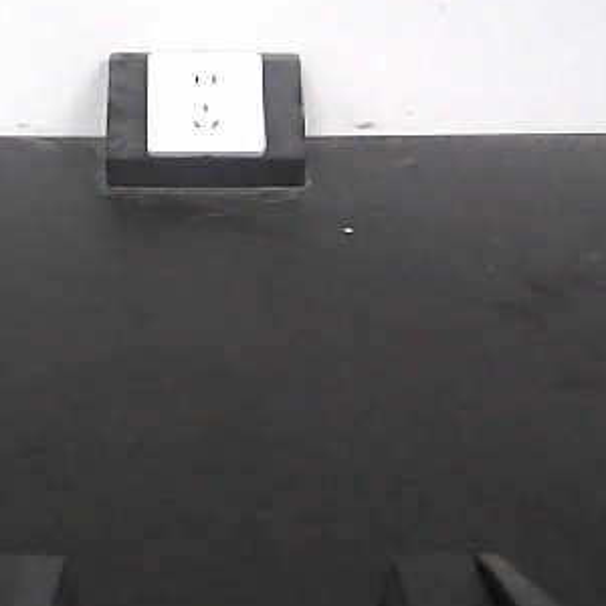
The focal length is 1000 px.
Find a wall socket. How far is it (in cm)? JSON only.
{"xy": [205, 95], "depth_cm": 73.6}
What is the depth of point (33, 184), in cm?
73.4
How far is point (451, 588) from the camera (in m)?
0.11
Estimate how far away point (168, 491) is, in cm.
48.1
